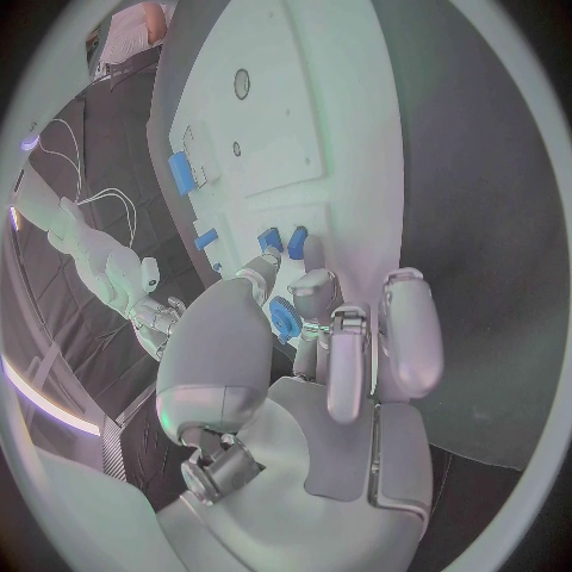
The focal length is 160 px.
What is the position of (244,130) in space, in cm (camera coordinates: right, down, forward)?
(-4.1, -11.7, 12.1)

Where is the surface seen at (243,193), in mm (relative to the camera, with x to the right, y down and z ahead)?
(-50, -83, 163)

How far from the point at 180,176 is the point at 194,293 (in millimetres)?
1123

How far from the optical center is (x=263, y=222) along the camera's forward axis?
0.167 meters

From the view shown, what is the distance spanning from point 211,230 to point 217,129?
0.139 m

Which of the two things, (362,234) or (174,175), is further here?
(174,175)

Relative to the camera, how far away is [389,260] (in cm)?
10.2

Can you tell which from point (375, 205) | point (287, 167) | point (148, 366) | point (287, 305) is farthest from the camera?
point (148, 366)

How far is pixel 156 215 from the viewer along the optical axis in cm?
88.0

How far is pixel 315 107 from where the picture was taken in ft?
0.262

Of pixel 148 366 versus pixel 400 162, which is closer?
pixel 400 162

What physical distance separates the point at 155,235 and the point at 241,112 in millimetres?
1206

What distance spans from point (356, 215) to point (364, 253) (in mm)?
24

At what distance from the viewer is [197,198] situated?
276 mm

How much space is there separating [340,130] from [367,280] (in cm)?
9.0

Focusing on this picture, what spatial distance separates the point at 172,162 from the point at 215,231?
0.447ft

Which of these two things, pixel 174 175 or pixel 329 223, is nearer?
pixel 329 223

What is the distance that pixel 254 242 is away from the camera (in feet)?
0.662

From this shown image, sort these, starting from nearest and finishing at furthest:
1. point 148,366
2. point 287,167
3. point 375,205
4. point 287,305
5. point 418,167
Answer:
point 418,167
point 375,205
point 287,167
point 287,305
point 148,366

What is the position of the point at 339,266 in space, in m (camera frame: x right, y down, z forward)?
(0.043, -0.015, 0.135)

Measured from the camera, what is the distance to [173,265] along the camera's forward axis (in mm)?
1058

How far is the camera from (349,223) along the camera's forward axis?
4.30 inches

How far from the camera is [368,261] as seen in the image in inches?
4.48
